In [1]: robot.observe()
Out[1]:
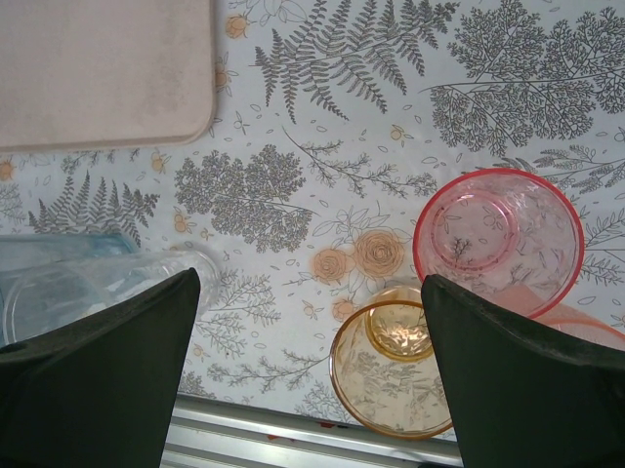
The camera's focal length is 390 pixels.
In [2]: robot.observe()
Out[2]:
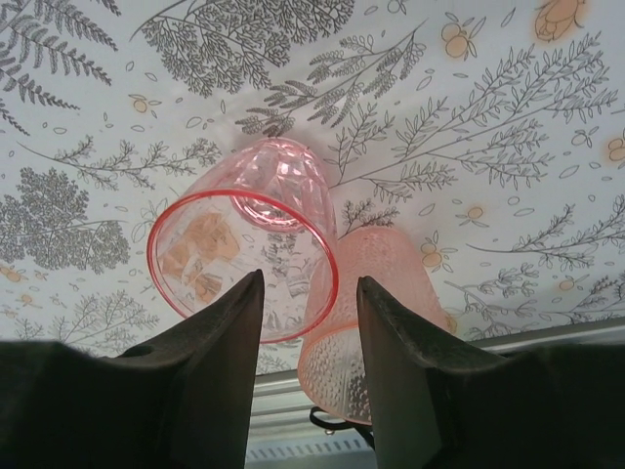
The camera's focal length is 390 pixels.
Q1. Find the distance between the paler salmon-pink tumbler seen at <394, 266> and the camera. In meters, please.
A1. 0.201

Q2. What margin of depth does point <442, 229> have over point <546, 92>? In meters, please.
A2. 0.050

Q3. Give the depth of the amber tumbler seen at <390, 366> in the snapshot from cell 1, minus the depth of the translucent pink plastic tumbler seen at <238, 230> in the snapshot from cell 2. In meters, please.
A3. 0.050

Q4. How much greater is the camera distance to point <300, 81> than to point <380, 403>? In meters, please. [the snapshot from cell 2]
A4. 0.112

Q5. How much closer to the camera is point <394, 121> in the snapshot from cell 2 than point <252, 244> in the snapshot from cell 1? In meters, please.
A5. 0.121

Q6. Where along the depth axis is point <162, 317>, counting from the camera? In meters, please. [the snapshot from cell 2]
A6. 0.320

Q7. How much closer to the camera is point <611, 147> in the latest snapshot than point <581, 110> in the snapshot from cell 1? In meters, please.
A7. 0.054

